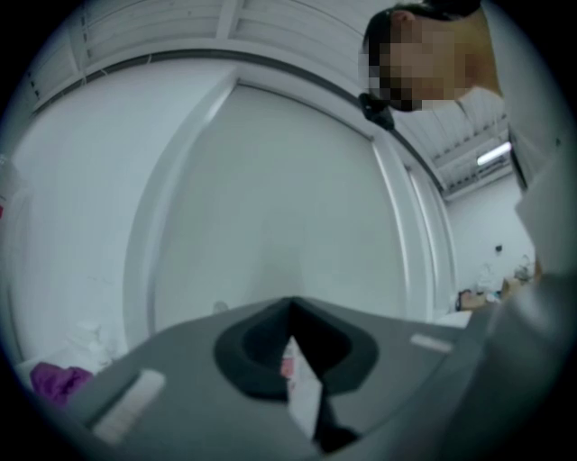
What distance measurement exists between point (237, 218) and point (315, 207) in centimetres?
35.9

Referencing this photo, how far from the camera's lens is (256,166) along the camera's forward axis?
22.99 inches

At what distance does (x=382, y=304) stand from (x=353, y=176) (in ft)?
2.79

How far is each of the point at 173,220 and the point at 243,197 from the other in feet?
0.90

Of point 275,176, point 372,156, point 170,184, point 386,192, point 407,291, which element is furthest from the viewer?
point 372,156

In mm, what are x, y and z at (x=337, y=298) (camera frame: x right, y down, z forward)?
(218, 303, 549)

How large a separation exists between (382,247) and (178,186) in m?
1.13

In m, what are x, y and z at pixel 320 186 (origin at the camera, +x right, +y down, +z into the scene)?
(0.171, -0.236, 0.699)

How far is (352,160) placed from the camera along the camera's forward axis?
3.059ft

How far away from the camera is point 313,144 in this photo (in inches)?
31.42

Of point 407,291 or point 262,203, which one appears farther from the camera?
point 407,291

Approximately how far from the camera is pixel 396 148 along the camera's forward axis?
1.33 m

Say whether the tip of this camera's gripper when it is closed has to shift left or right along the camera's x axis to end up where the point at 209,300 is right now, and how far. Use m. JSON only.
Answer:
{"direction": "left", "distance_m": 0.263}

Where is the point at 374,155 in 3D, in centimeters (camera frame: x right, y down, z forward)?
(89.8, -79.1, 117.6)

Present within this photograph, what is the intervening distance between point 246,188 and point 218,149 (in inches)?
10.09

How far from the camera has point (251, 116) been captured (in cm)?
67.7

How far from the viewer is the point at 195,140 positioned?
0.48 metres

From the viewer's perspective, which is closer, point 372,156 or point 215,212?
point 215,212

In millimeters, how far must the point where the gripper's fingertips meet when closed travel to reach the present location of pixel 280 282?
395

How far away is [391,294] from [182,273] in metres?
1.10

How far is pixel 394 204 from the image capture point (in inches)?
39.40

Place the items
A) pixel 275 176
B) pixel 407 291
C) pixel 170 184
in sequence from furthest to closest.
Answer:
pixel 407 291
pixel 275 176
pixel 170 184

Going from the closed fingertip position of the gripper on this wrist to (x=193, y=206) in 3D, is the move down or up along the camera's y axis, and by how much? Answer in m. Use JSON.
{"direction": "up", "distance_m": 0.141}

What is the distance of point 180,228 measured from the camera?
0.40 meters

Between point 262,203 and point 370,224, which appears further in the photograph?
point 370,224

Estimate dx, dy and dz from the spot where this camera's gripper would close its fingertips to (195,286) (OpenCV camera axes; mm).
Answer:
(-309, 128, 259)

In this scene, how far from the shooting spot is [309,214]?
0.62 meters
